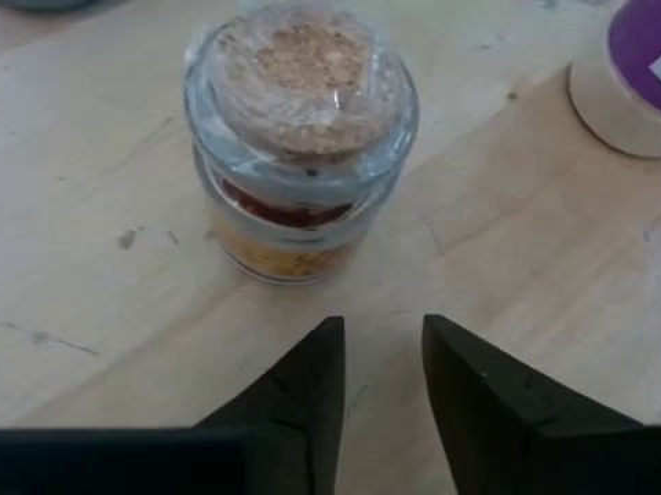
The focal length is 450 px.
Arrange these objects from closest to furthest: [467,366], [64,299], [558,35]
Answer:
[467,366], [64,299], [558,35]

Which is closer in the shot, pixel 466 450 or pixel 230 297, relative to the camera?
pixel 466 450

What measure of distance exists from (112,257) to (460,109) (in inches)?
4.25

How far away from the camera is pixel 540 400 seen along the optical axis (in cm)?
6.3

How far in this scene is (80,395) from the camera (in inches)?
3.81

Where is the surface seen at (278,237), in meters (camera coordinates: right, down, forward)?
(-0.010, -0.002, 0.083)

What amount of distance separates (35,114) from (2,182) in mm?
20

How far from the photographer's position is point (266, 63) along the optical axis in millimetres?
67

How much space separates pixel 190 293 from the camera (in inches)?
4.24

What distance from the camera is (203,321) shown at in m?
0.11

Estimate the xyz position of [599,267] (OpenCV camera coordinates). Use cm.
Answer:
(7.8, 0.6, 12.7)

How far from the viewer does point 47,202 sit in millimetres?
110

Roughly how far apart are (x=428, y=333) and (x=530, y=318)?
0.112ft

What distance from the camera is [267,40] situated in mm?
69

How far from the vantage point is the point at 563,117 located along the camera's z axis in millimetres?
144

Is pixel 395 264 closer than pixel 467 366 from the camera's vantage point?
No

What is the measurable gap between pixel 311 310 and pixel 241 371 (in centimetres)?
2.2
